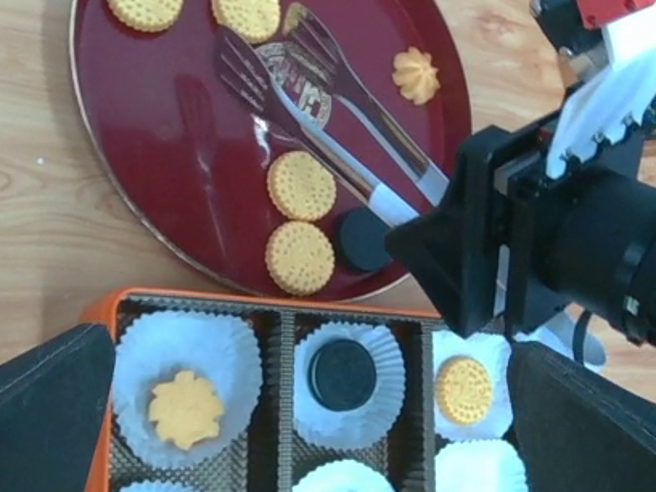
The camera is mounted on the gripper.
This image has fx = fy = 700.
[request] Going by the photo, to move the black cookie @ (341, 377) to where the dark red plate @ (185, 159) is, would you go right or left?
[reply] left
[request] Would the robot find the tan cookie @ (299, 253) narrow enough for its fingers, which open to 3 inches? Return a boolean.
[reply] True
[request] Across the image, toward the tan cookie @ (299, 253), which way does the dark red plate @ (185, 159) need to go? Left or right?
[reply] right
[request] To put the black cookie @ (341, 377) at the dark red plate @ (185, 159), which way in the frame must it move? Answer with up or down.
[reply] up
